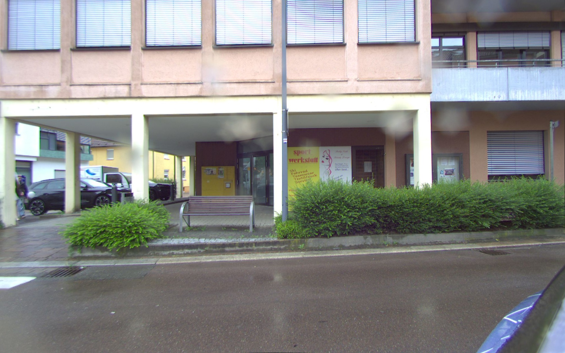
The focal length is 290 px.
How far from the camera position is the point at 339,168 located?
1078cm

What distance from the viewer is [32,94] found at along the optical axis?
8.19 meters

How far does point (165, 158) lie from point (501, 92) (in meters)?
37.6

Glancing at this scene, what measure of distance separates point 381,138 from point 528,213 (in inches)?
187

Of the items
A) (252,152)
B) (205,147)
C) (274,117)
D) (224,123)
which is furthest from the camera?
(205,147)

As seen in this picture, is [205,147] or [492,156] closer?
[492,156]

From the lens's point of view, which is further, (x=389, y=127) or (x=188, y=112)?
(x=389, y=127)

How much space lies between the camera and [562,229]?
24.2 ft

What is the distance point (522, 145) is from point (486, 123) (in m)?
1.61

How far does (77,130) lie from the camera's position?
432 inches

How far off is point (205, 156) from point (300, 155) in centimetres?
541

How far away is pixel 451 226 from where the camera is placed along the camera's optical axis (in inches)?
273

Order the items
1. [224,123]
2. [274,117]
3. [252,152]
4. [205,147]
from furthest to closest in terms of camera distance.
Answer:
[205,147]
[252,152]
[224,123]
[274,117]

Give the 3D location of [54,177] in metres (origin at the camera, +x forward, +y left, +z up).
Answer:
(12.15, 9.33, -0.19)

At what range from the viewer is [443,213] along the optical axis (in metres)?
6.78

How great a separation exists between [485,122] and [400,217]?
6.66m

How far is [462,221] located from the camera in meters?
6.94

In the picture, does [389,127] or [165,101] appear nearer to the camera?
[165,101]

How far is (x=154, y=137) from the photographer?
13.0 meters

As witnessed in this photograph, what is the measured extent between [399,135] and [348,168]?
7.13ft

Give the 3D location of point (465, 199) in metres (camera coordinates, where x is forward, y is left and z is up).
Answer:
(6.81, -4.35, -0.58)

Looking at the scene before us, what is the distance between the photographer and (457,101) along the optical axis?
31.0 feet

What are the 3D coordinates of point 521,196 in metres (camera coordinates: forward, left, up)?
(7.21, -6.00, -0.55)
